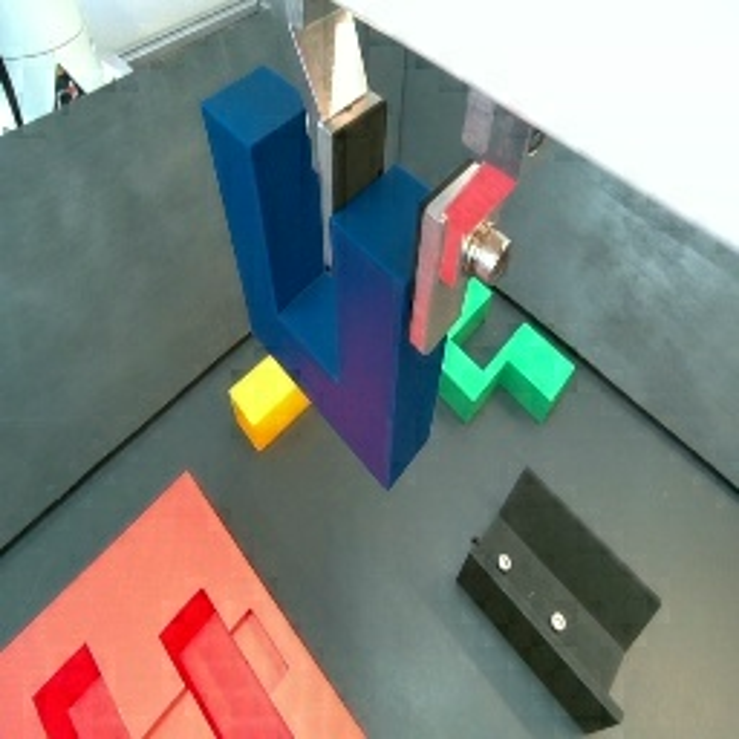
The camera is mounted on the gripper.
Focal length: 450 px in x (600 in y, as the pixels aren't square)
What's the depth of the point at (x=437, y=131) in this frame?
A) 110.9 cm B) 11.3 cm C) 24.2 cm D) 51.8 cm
D) 51.8 cm
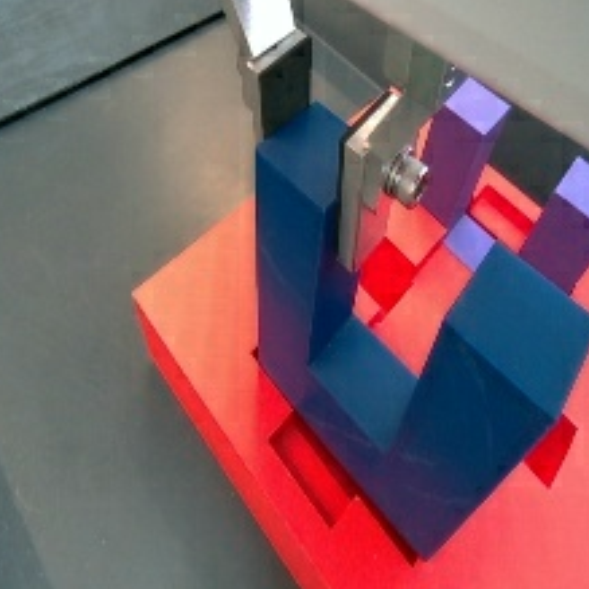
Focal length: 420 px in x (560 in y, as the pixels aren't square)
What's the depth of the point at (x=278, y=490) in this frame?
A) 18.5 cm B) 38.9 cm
A) 18.5 cm
